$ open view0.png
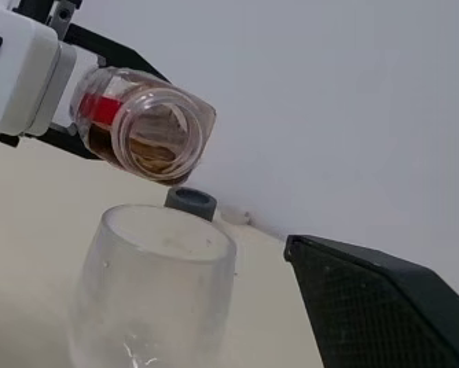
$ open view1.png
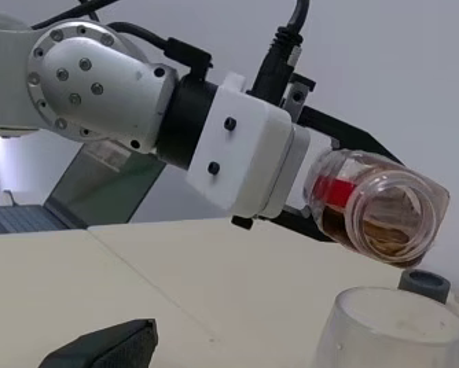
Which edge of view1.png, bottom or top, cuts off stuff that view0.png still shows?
bottom

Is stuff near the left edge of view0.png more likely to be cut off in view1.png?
no

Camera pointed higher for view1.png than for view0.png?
yes

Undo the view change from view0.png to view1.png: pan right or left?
right

